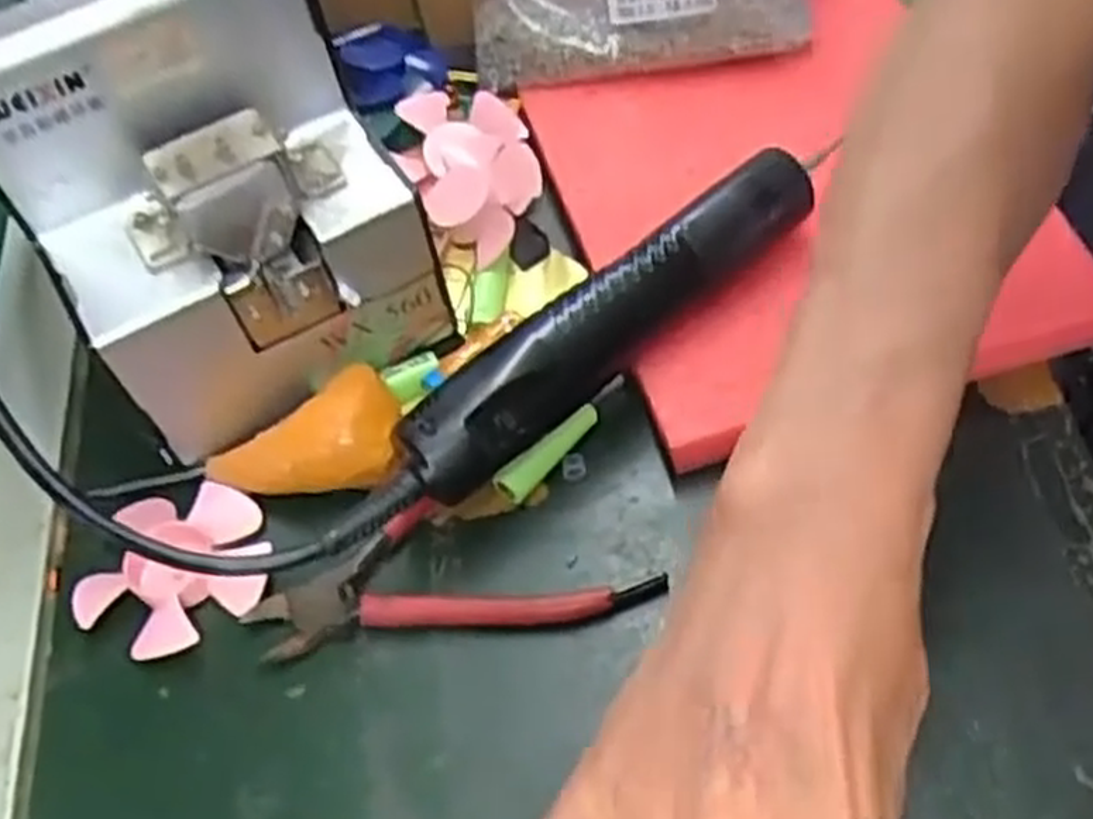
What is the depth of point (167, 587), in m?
0.396
